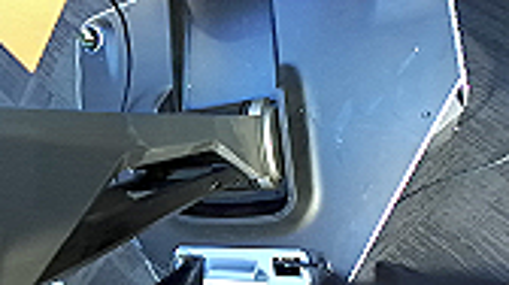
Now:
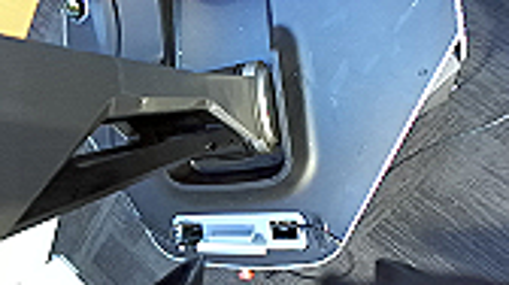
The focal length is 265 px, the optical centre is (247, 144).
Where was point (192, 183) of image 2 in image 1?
[195, 215]
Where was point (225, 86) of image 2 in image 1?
[232, 126]
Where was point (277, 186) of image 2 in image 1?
[280, 222]
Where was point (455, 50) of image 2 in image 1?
[458, 93]
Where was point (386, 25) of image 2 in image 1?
[389, 69]
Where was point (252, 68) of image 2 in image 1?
[258, 107]
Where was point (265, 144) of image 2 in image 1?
[268, 179]
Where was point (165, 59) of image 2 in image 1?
[173, 90]
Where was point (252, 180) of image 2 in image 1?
[256, 215]
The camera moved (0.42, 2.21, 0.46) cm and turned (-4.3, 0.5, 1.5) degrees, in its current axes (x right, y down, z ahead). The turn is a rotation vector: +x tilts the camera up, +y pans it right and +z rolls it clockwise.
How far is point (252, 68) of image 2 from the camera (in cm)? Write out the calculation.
Match in image 1: (258, 107)
Lens distortion: small
Corrected for the turn = (258, 107) rotated by (4.3, -0.5, -1.5) degrees = (255, 86)
Disparity in y = 86 - 68 = 18 px
Pixels from centre = 86 - 144 = -58 px
Depth = (focal length * move down - pixels from centre * move ahead) / disparity = (265 * 2.21 - (-58) * 0.46) / 18 = (585.65 - (-26.68)) / 18 = 612.33 / 18 = 34.0 cm
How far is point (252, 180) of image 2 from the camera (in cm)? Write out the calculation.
Match in image 1: (256, 215)
Lens distortion: small
Corrected for the turn = (256, 215) rotated by (4.3, -0.5, -1.5) degrees = (255, 194)
Disparity in y = 194 - 180 = 14 px
Pixels from centre = 194 - 144 = 50 px
Depth = (focal length * move down - pixels from centre * move ahead) / disparity = (265 * 2.21 - 50 * 0.46) / 14 = (585.65 - 23) / 14 = 562.65 / 14 = 40.2 cm
